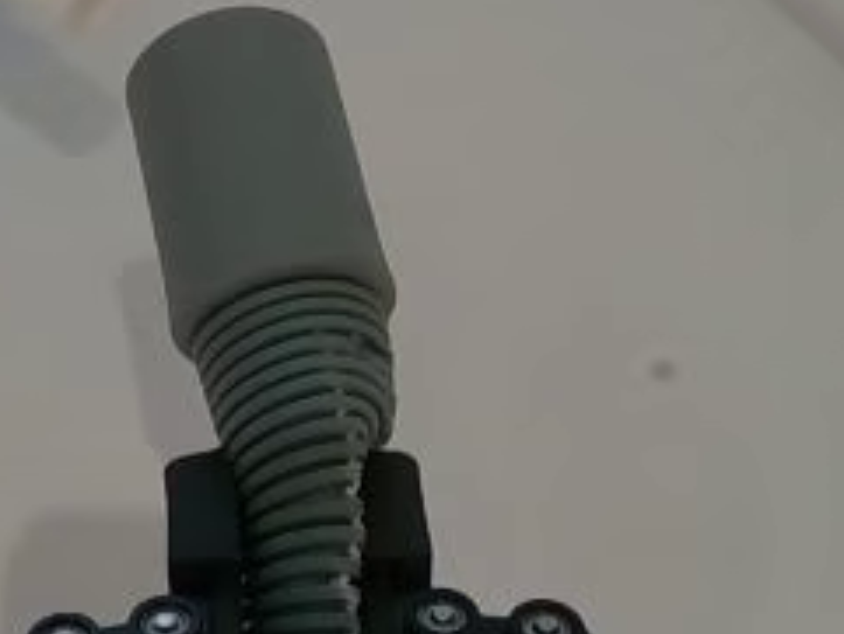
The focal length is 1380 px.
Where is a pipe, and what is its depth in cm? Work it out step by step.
Position in the image: (302, 418)
Edge pixels: (209, 402), (392, 370)
Size in the image = sqrt((392 - 209)**2 + (402 - 370)**2) = 186 px
Real size ~ 2.3 cm
Depth = focal length * real size / size in the image = 1380 * 2.3 / 186 = 17.1 cm
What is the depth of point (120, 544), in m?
0.273
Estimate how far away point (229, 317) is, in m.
0.175
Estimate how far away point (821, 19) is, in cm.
51.5
